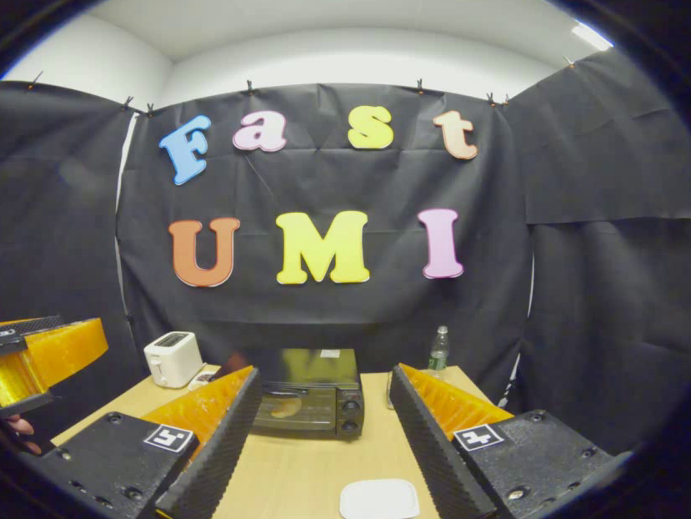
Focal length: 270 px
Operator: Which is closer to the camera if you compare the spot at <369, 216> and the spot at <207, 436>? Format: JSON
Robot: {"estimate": "spot at <207, 436>"}
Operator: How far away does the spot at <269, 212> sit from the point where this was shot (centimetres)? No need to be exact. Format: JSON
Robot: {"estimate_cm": 99}
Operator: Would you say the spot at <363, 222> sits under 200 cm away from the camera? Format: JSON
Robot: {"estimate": true}
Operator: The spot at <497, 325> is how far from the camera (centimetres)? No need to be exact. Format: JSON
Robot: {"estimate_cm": 98}
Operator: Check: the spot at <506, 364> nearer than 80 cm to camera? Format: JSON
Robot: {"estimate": false}
